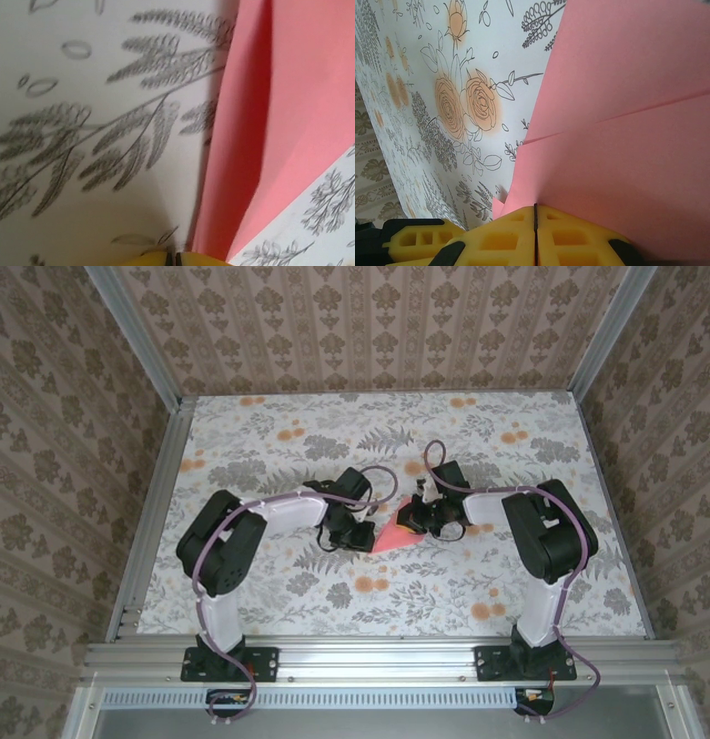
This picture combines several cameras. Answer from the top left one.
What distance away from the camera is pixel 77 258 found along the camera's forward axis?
80mm

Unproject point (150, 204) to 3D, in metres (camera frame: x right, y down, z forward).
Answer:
(-0.007, 0.018, 0.085)

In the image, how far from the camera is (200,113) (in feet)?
0.273

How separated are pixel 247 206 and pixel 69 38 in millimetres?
66

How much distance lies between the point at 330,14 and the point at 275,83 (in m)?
0.024

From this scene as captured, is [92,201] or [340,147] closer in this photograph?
[92,201]

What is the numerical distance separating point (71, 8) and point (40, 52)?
0.034ft

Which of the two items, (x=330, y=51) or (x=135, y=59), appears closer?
(x=135, y=59)

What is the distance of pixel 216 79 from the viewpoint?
0.269 feet

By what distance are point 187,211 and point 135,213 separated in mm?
15

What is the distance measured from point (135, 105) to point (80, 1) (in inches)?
0.95

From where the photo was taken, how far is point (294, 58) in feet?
0.293

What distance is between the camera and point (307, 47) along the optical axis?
9.0cm

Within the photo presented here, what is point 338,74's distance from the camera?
0.098m

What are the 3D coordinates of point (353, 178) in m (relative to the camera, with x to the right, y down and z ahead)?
(0.061, 0.016, 0.116)

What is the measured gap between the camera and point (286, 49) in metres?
0.087

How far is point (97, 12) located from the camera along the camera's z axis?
0.067m

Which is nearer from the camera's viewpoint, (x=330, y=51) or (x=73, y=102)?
(x=73, y=102)

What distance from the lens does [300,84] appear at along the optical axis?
0.093 metres

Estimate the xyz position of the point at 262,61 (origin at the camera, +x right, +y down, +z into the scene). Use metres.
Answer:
(0.021, -0.018, 0.085)
